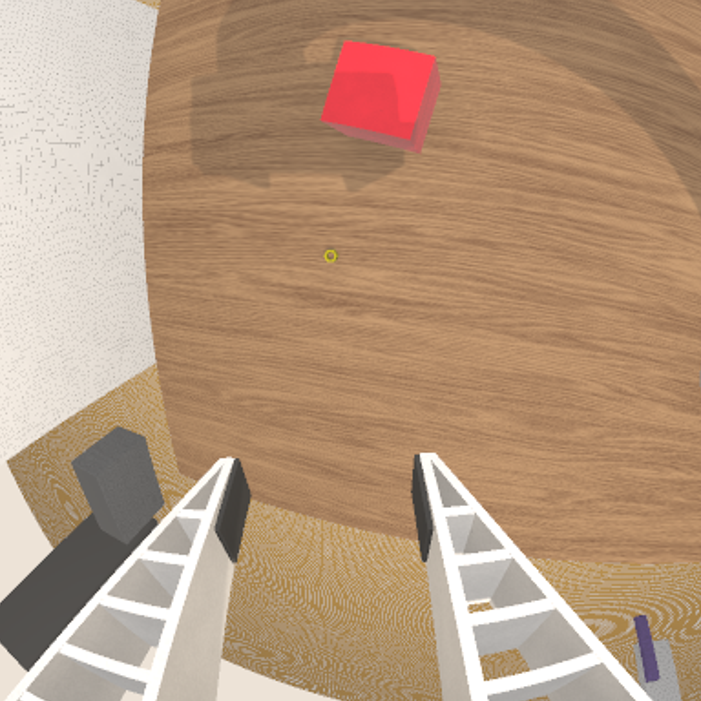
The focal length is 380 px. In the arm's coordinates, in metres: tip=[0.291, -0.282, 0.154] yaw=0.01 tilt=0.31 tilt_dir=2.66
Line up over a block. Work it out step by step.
Block: at (382, 95)
Spot straight below the gripper: (418, 300)
Error right in the image ≈ -0.012 m
Error up in the image ≈ 0.142 m
Image right, in the arm's axes = (cos(yaw), sin(yaw)) = (cos(0.01), sin(0.01)) = (1.000, 0.010)
Image up, in the arm's axes = (-sin(yaw), cos(yaw)) = (-0.010, 1.000)
Move = error right × image right + error up × image up = -0.012 × (1.000, 0.010) + 0.142 × (-0.010, 1.000) = (-0.013, 0.142) m
New position = tip + move = (0.291, -0.282) + (-0.013, 0.142) = (0.278, -0.140) m
Length of the move = √((-0.013)² + 0.142²) = 0.143 m
Lined up before the move (within 0.02 m)? 0.143 ≥ 0.02, so no
